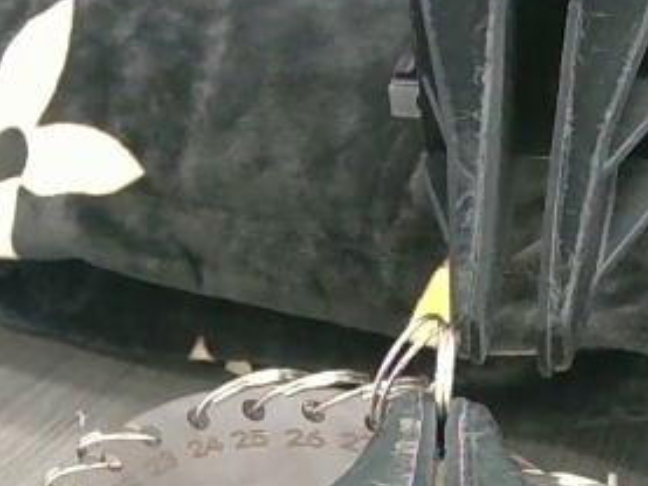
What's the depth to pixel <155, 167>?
It's 464 mm away.

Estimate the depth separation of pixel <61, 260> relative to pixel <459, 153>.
About 337 mm further away.

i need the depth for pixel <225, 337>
Roughly 487 mm.

